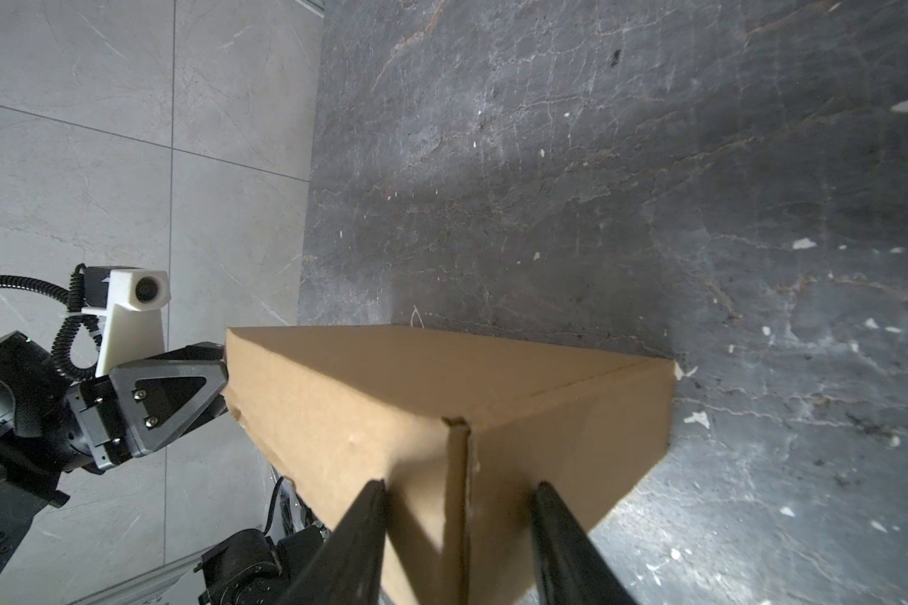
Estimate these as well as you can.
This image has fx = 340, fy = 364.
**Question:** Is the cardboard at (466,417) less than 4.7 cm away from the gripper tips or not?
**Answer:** Yep

